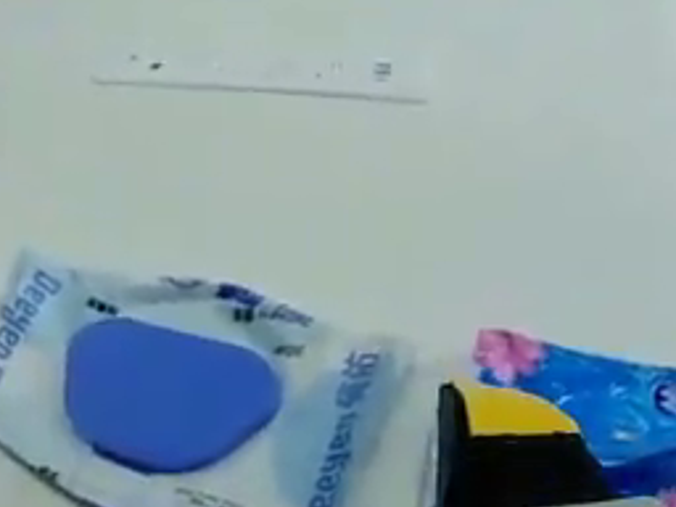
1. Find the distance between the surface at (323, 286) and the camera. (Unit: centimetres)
29.8 centimetres
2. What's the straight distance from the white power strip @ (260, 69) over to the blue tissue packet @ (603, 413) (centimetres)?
35.7 centimetres
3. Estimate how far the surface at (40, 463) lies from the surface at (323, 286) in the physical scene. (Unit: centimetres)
16.8 centimetres
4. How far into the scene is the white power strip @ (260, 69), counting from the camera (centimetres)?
43.5 centimetres
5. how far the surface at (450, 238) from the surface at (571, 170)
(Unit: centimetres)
10.2 centimetres
